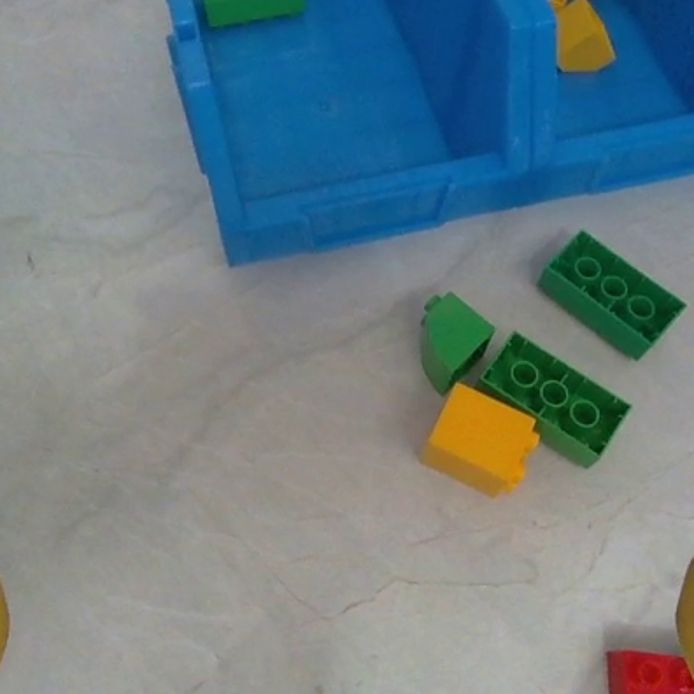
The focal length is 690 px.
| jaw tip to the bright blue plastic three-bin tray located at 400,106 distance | 14.7 inches |
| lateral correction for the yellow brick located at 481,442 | right |
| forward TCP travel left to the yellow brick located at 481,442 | 7.0 inches |
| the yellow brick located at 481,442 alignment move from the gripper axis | 2.5 inches right and 3.9 inches down |
